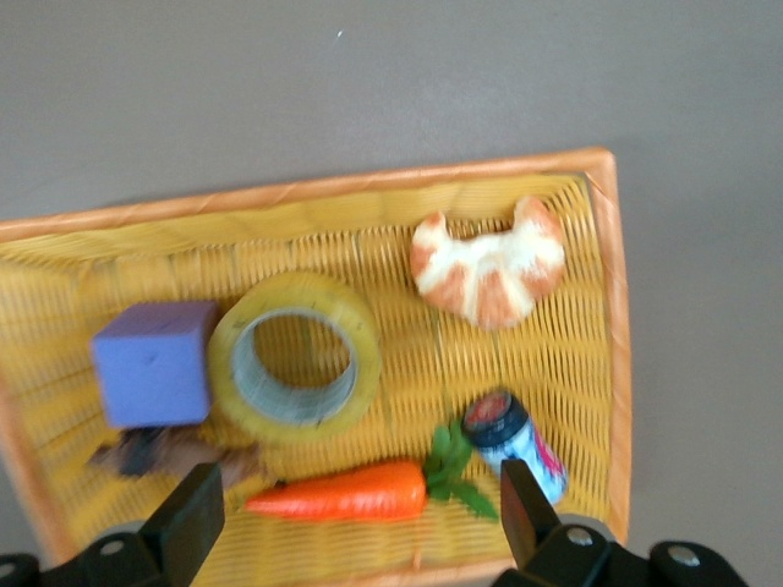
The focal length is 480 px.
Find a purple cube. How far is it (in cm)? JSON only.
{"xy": [151, 351], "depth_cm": 28.2}
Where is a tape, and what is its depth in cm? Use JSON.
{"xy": [273, 410], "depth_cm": 32.6}
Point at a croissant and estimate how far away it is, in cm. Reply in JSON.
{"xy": [487, 278], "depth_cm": 29.6}
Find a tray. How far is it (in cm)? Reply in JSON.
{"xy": [75, 269], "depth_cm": 31.8}
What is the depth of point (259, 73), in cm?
31.2
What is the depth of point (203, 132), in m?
0.319
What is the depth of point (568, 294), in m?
0.325
